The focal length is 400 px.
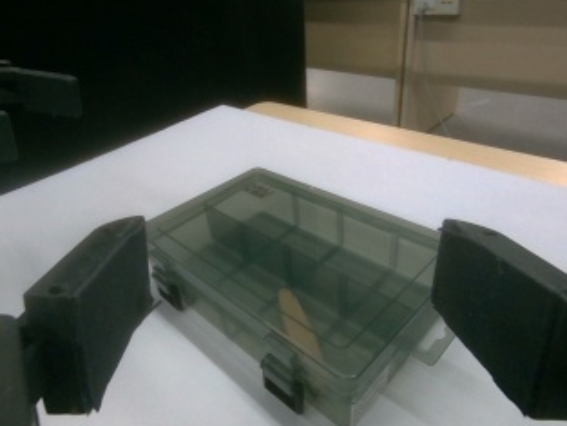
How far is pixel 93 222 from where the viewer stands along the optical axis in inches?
15.71

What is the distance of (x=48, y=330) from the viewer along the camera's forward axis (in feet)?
0.194

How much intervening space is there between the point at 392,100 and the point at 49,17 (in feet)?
6.599

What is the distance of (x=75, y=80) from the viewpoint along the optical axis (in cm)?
23.5

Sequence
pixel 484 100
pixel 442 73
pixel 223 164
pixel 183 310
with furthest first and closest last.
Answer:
pixel 484 100 > pixel 442 73 > pixel 223 164 > pixel 183 310

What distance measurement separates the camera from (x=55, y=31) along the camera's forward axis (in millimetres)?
821

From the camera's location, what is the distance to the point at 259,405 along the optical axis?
8.85 inches

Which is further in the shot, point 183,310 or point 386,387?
point 183,310

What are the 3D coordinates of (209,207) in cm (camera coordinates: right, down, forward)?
(-6.4, -0.5, 33.4)

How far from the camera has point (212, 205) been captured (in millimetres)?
340

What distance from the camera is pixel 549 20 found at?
1.334 m

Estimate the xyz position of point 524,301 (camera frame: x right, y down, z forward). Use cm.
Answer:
(4.3, 1.6, 7.4)

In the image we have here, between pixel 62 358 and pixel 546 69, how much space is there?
1.710 meters

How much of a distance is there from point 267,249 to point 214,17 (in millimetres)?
1030

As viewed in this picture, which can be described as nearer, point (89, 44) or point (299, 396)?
point (299, 396)

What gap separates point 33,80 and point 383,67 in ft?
5.742

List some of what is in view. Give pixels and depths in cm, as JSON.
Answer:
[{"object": "box", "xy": [307, 234], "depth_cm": 35.2}]

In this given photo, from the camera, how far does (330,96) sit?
8.508ft
